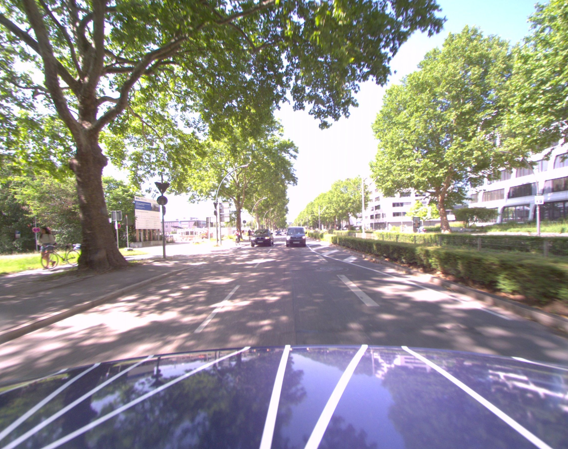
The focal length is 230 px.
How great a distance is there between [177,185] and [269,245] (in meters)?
9.46

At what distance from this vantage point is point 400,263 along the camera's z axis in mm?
9030

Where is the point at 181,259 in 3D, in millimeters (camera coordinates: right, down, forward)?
(-6387, 2210, 14240)

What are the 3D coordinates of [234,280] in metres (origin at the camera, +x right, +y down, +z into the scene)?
(-1.70, 1.93, 7.75)

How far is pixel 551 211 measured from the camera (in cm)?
3506

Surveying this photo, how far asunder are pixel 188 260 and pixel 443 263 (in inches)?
499

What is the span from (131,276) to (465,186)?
1707 inches

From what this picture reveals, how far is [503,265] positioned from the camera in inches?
179

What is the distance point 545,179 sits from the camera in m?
35.9

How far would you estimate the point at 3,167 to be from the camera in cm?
1088

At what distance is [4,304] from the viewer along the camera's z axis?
5.37m

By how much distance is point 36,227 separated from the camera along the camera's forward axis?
29909 mm

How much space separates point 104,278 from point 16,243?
3199 centimetres

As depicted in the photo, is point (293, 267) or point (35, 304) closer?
point (35, 304)

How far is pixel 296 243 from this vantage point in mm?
20822

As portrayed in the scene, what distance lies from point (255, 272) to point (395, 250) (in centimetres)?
573

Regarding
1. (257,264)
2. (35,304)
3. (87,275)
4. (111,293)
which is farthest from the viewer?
(257,264)

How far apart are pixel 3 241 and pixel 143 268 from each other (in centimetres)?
3206

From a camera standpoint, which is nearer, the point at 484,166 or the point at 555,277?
the point at 555,277

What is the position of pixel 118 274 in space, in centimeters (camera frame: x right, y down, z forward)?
(-626, 189, 866)

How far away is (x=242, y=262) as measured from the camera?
12129 millimetres

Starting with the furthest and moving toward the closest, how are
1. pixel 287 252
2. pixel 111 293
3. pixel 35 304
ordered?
1. pixel 287 252
2. pixel 111 293
3. pixel 35 304

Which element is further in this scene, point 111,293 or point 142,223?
point 142,223
